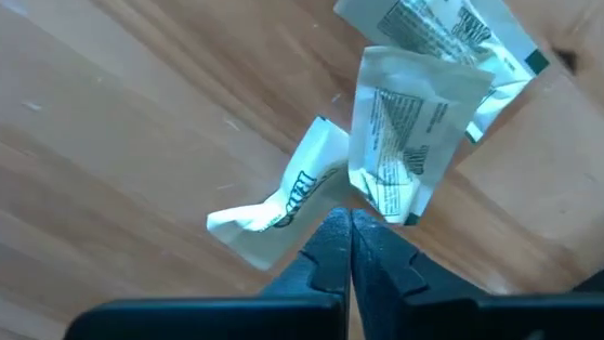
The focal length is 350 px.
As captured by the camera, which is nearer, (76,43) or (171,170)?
(76,43)

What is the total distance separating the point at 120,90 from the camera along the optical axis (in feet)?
0.369

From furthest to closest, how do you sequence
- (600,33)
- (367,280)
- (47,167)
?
(47,167) → (600,33) → (367,280)

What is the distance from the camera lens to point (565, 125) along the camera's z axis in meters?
0.115

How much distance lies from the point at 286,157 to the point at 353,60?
4.0cm

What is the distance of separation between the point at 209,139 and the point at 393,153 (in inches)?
2.41

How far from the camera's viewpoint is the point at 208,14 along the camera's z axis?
10.1 cm

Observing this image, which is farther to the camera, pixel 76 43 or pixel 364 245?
pixel 76 43

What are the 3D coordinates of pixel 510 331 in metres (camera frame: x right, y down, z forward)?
(0.022, 0.017, 0.036)

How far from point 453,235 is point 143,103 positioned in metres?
0.124

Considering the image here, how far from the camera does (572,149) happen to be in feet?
0.391

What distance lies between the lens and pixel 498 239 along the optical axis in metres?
0.139

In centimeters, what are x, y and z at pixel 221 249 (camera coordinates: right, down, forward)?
(-3.2, 3.2, 14.4)

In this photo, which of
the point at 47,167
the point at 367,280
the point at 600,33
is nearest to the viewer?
the point at 367,280

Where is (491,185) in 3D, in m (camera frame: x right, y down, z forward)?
(0.071, 0.006, 0.127)

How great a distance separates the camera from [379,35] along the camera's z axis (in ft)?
0.329

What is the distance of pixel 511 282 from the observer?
0.150 meters

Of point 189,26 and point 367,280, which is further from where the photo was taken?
point 189,26

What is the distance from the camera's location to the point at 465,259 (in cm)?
14.5

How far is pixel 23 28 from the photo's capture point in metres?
0.104

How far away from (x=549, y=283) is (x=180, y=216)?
159 millimetres

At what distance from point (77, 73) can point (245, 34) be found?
5.4cm

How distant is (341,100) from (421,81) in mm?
29
